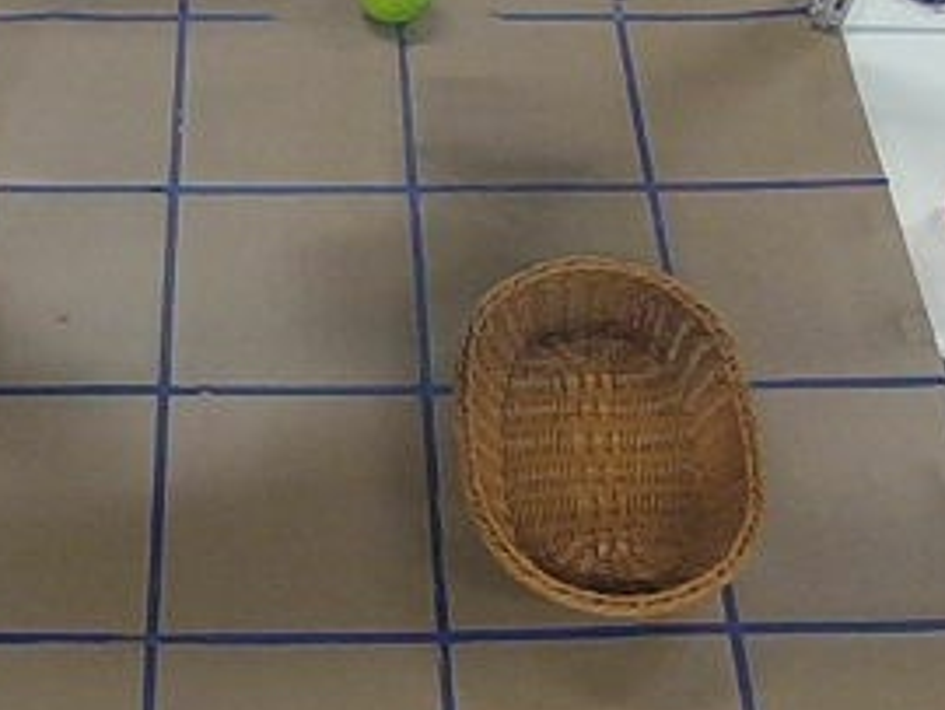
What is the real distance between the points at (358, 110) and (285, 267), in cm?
21.8
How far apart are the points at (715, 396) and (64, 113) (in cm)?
71.5
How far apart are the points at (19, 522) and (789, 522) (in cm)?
66.4
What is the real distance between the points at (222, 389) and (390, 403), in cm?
15.4
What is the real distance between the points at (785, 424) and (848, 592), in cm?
16.3
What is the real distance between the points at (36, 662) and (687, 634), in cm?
53.3
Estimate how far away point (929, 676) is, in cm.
103.8
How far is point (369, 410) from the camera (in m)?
1.169
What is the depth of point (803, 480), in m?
1.127
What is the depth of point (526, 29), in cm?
140.6
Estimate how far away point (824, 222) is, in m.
1.268
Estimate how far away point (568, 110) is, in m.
1.352
